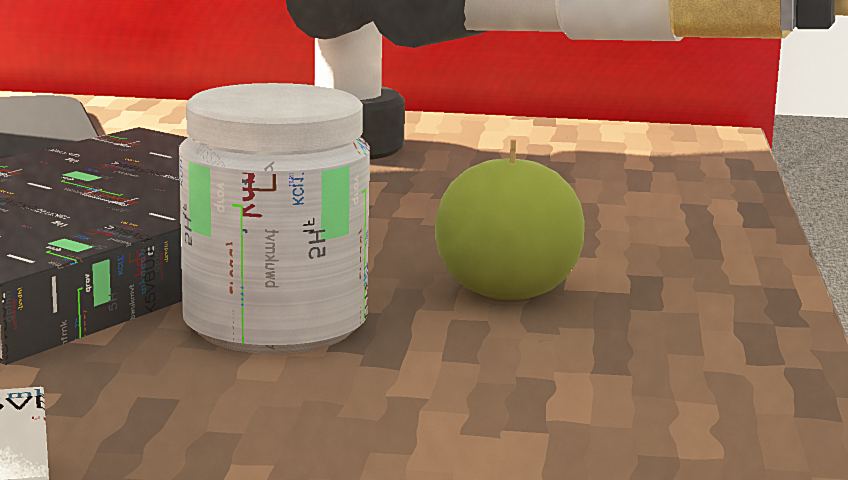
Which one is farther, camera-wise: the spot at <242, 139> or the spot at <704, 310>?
the spot at <704, 310>

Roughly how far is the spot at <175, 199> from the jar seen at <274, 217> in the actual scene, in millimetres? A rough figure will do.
130 mm

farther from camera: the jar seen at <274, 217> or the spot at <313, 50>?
the spot at <313, 50>

